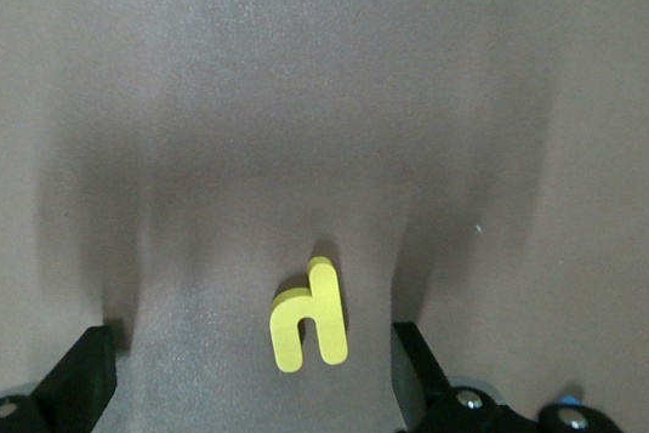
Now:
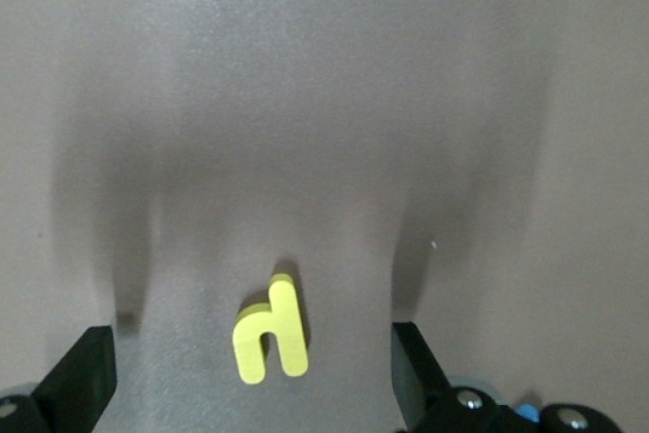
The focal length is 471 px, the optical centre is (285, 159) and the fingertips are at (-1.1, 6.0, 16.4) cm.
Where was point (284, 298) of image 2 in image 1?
[325, 282]
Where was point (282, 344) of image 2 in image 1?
[321, 330]
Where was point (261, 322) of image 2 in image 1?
[300, 306]
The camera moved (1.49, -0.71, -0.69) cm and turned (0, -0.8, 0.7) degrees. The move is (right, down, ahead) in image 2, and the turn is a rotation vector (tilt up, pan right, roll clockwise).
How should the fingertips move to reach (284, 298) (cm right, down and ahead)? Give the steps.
Match in image 1: (325, 282)
Lens distortion: small
With the camera's turn undone = (325, 282) rotated by (0, 0.8, -0.7) degrees = (333, 282)
Shift in x = 333 - 284 = 49 px
Pixels from centre = 333 - 285 = 48 px
Depth = (focal length × move right - pixels from centre × move ahead) / shift = (471 × 1.49 - 48 × (-0.69)) / 49 = (701.79 - (-33.12)) / 49 = 734.91 / 49 = 15.0 cm
Right of the camera = (x - centre x) × depth / focal length = (284 - 285) × 15.0 / 471 = 0.0 cm
Down from the camera = (y - centre y) × depth / focal length = (298 - 159) × 15.0 / 471 = 4.4 cm
From the fingertips = (right, down, depth) - fingertips = (0.0, 4.4, 15.0) - (-1.1, 6.0, 16.4) = (1.1, -1.6, -1.4) cm
Is that point where the fingertips would close? maybe
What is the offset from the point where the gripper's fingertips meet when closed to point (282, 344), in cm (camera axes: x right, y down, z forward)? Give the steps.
Match in image 1: (321, 330)
Lens distortion: small
With the camera's turn undone = (321, 330) rotated by (0, 0.8, -0.7) degrees = (330, 330)
Shift in x = 330 - 282 = 48 px
Pixels from centre = 330 - 285 = 45 px
Depth = (focal length × move right - pixels from centre × move ahead) / shift = (471 × 1.49 - 45 × (-0.69)) / 48 = (701.79 - (-31.05)) / 48 = 732.84 / 48 = 15.3 cm
Right of the camera = (x - centre x) × depth / focal length = (282 - 285) × 15.3 / 471 = -0.1 cm
Down from the camera = (y - centre y) × depth / focal length = (344 - 159) × 15.3 / 471 = 6.0 cm
From the fingertips = (right, down, depth) - fingertips = (-0.1, 6.0, 15.3) - (-1.1, 6.0, 16.4) = (1.0, 0.0, -1.1) cm
Is that point where the fingertips would close? yes
